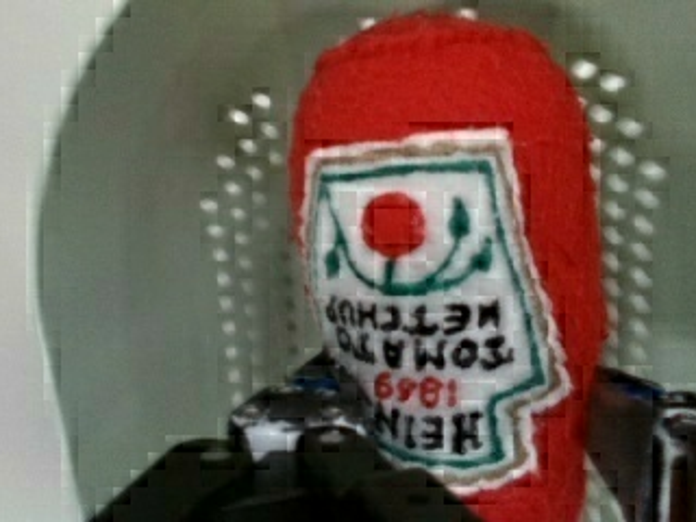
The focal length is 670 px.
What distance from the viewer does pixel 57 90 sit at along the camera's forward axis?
172mm

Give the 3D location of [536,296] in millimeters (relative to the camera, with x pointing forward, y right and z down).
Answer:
(141, 39, 7)

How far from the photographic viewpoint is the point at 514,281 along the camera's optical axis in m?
0.139

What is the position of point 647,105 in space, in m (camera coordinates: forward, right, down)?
(0.175, 0.076, -0.040)

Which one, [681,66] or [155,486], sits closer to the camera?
[155,486]

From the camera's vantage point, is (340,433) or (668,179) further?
(668,179)

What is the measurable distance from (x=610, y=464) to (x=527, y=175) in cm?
6.3

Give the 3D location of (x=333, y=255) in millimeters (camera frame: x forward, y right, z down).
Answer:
(143, -3, -1)

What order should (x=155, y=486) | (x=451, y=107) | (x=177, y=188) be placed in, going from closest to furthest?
(x=155, y=486), (x=451, y=107), (x=177, y=188)

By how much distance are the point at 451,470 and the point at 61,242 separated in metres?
0.117

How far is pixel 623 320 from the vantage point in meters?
0.197

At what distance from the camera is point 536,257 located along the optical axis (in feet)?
0.459

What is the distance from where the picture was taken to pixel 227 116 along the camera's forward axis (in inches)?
7.13

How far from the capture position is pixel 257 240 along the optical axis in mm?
191

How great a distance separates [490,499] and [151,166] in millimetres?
119

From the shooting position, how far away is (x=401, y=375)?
0.470ft

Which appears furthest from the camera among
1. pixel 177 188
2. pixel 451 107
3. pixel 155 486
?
pixel 177 188

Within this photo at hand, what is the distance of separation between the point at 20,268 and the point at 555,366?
5.50 inches

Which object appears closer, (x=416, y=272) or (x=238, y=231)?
(x=416, y=272)

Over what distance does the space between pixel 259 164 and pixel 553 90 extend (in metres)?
0.083

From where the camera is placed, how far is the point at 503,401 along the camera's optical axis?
0.475ft

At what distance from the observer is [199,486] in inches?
3.77

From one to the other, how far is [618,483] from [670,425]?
2.2 cm
